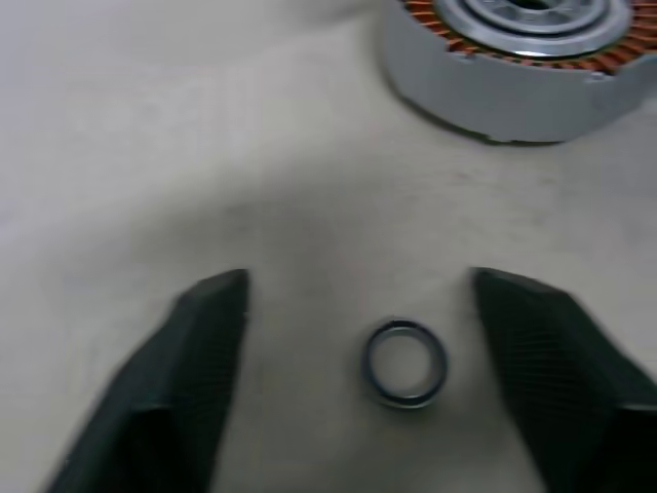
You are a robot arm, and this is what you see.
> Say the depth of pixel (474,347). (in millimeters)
92 millimetres
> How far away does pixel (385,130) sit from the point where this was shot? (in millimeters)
125 millimetres
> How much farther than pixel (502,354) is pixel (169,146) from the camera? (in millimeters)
38 millimetres
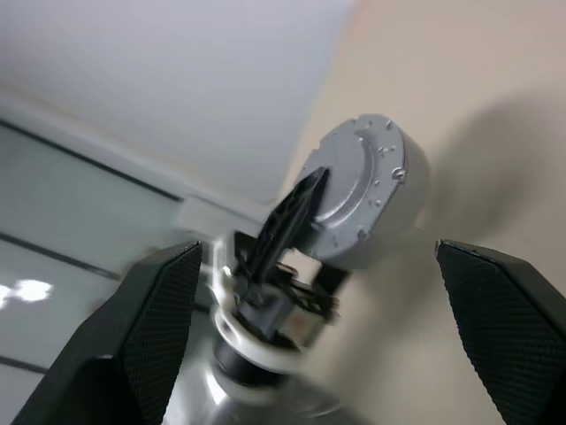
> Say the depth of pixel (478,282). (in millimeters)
80 millimetres
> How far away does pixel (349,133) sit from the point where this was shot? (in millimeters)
189 millimetres
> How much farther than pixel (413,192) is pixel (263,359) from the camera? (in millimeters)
32 millimetres
